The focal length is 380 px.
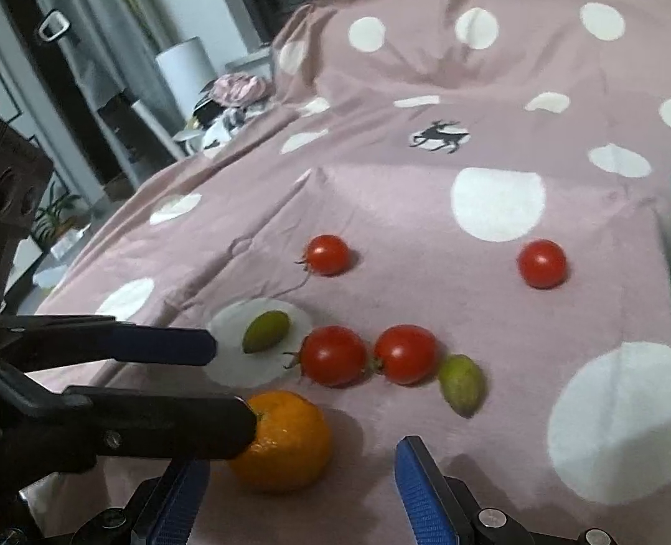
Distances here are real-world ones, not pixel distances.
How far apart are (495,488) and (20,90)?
282.7cm

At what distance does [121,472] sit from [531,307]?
231 millimetres

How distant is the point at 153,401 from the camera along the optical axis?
83 mm

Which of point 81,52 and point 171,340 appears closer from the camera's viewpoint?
point 171,340

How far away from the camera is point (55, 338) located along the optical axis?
131mm

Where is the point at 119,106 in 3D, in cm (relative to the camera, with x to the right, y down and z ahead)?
(-75.9, -65.4, 116.4)

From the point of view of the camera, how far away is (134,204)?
0.493 m

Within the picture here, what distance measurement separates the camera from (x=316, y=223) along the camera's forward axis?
300 millimetres

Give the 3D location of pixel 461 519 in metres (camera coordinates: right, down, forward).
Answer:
(0.029, 0.052, 0.068)

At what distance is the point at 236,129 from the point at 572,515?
0.816 metres

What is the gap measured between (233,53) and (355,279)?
1360mm

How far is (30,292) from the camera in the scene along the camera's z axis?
1558mm

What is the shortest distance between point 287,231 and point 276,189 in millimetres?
126

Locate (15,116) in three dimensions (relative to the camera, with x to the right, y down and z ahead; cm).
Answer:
(-189.9, -110.0, 162.2)

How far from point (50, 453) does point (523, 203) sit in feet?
0.910

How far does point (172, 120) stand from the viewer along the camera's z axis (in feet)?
4.402

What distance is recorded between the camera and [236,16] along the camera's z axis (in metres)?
1.163

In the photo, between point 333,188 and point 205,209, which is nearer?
point 333,188

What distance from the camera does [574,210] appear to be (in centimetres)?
22.1

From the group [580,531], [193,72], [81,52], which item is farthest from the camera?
[81,52]

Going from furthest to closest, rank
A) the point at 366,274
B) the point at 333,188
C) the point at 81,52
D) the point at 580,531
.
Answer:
1. the point at 81,52
2. the point at 333,188
3. the point at 366,274
4. the point at 580,531

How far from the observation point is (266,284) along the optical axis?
0.261 m
